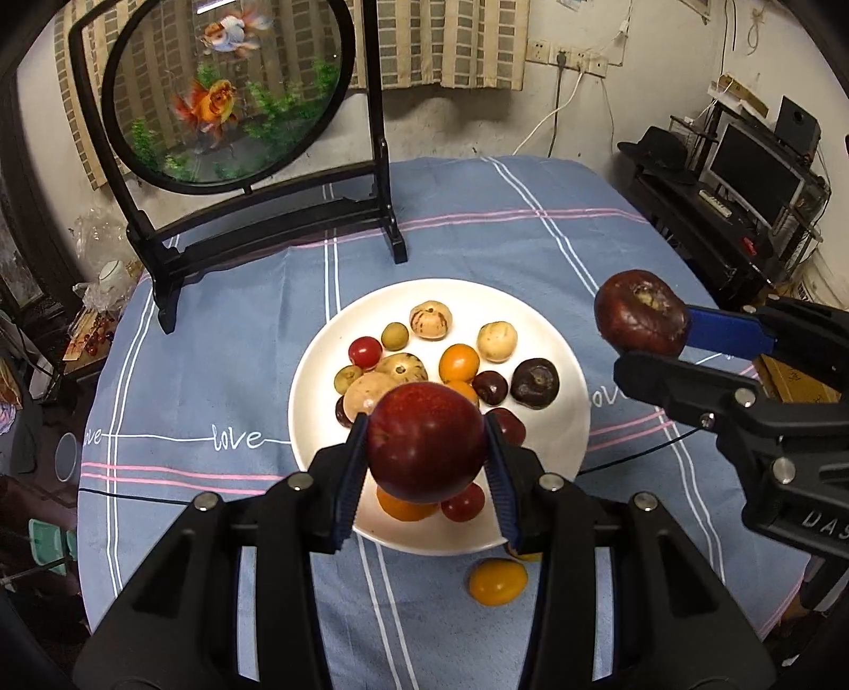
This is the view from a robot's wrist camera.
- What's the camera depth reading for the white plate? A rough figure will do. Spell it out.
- two hundred fifty-six millimetres
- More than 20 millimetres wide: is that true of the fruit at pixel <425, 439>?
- yes
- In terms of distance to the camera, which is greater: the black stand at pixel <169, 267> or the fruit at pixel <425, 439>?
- the black stand
